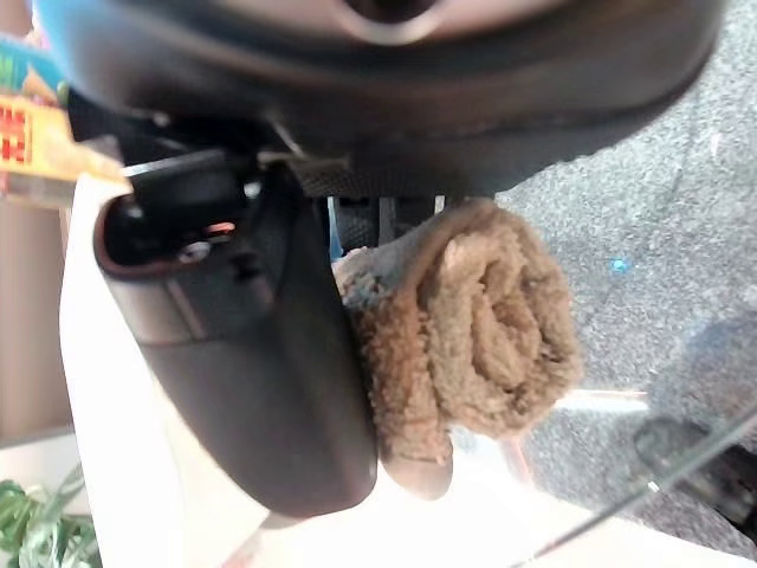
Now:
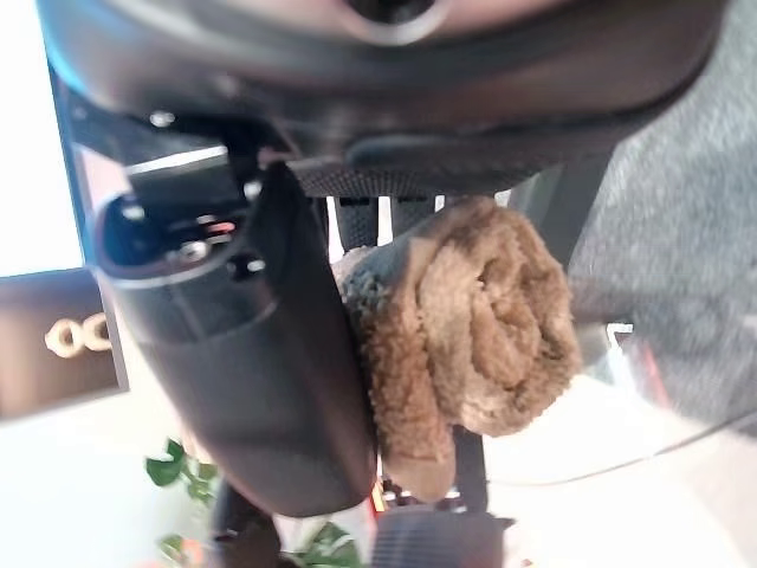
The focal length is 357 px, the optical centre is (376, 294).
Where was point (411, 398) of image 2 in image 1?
moved
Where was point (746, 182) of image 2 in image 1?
[576, 241]
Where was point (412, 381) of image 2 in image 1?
moved
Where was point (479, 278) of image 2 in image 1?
moved
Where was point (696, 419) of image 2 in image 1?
[549, 493]
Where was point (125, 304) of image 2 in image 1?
on the gripper
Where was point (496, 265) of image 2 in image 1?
moved
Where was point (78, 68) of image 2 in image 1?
on the gripper
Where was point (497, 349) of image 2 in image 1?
moved
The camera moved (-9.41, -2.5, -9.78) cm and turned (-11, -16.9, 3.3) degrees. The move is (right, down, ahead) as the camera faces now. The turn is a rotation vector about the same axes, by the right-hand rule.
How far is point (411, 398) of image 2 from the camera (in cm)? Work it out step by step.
In image 1: it moved, so can't triangulate
Estimated depth ≈ 8.4 cm
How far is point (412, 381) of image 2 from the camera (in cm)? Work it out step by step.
In image 1: it moved, so can't triangulate
Estimated depth ≈ 8.3 cm
